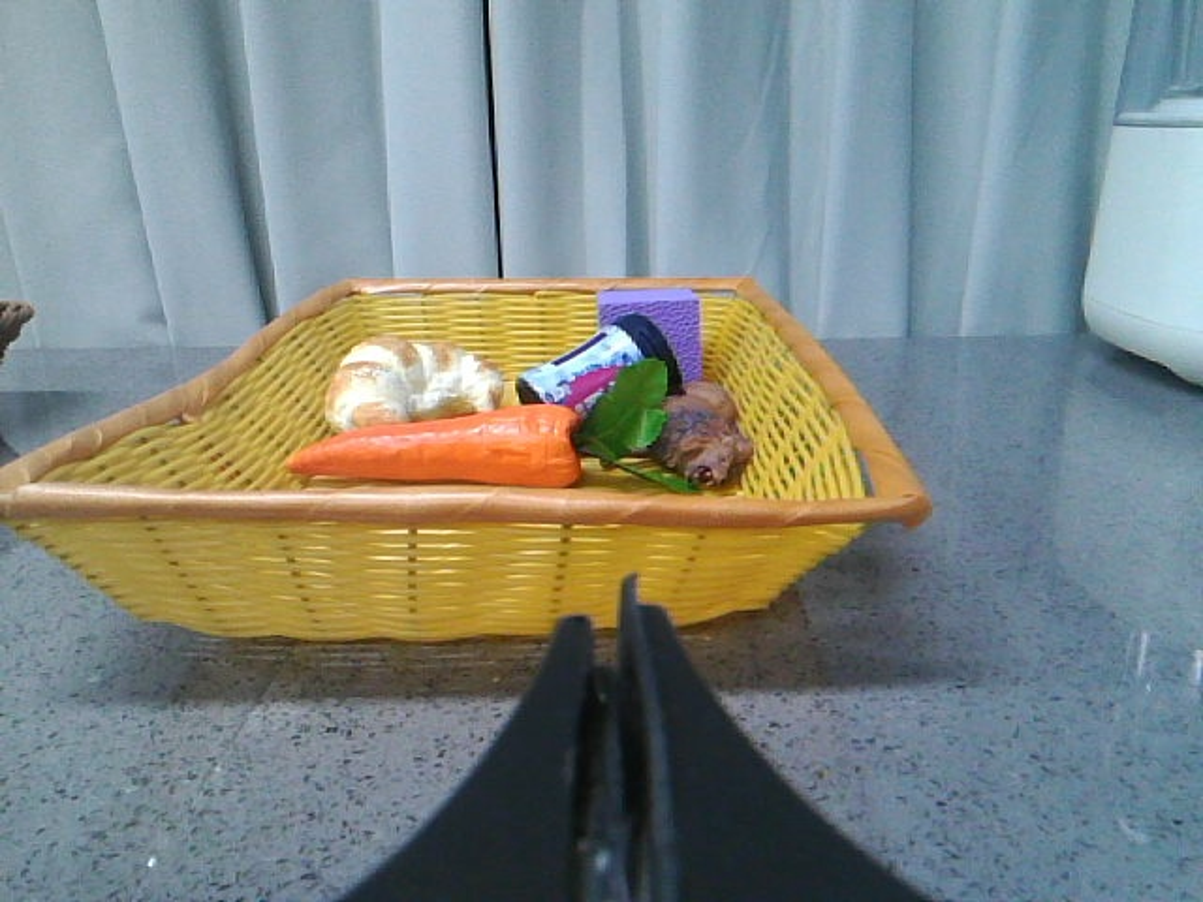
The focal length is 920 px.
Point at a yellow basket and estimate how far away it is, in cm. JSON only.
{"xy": [170, 498], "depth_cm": 26.2}
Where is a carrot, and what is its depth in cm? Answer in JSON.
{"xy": [508, 446], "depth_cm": 43.2}
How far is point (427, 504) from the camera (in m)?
0.262
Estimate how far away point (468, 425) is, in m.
0.443
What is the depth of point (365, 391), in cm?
48.3
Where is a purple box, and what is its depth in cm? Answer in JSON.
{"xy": [673, 309], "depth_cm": 53.3}
